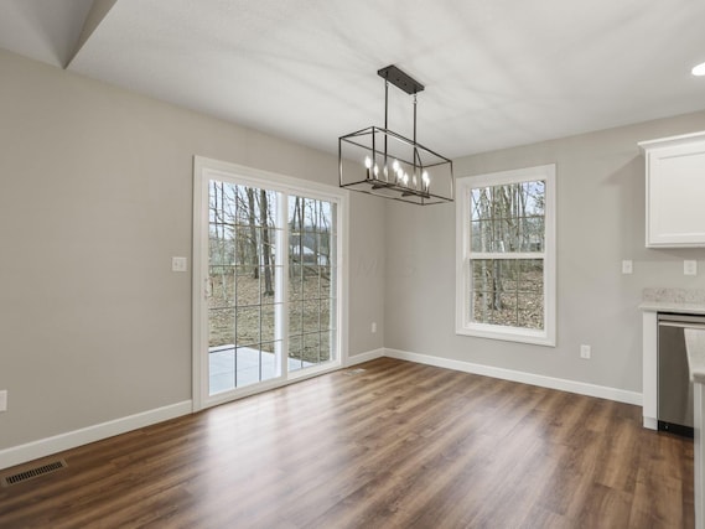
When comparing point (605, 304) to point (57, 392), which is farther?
point (605, 304)

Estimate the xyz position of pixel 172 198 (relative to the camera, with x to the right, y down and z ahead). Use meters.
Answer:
(-1.44, -0.53, 3.11)

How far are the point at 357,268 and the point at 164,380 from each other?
101 inches

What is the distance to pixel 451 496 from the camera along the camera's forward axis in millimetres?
2133

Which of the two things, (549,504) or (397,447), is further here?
(397,447)

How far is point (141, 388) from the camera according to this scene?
2.92m

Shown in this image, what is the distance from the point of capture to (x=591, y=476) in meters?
2.36

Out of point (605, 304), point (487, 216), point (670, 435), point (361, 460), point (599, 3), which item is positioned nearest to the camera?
point (599, 3)

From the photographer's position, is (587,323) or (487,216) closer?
(587,323)

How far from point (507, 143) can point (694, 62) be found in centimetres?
169

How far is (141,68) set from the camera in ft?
8.34

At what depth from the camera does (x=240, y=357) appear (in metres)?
3.63

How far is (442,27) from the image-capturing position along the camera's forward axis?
215 centimetres

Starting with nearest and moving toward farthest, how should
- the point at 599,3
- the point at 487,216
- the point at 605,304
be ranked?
1. the point at 599,3
2. the point at 605,304
3. the point at 487,216

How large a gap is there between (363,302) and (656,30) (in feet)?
11.9

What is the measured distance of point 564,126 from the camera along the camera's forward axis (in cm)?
372

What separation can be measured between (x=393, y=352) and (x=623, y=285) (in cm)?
267

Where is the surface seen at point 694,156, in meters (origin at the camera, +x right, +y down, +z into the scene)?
(2.61, -0.82, 3.13)

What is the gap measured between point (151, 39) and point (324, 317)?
10.4 ft

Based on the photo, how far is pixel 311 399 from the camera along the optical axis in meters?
3.59

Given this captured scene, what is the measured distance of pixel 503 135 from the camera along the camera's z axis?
13.0 feet

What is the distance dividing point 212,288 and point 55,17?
6.77 feet

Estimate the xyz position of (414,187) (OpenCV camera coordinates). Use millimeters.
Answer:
(444, -557, 2880)
